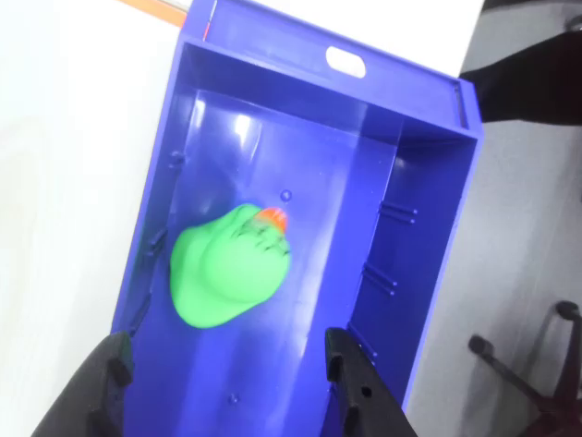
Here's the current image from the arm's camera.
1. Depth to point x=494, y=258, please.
It's roughly 109.3 centimetres from the lens.
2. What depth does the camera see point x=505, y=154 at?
Around 113.6 centimetres.
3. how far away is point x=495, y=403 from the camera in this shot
I'd estimate 108.6 centimetres.
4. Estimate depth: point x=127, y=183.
The camera is 17.1 centimetres from point x=127, y=183.
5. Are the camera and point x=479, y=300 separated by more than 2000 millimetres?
nope
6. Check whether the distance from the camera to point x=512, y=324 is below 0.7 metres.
nope
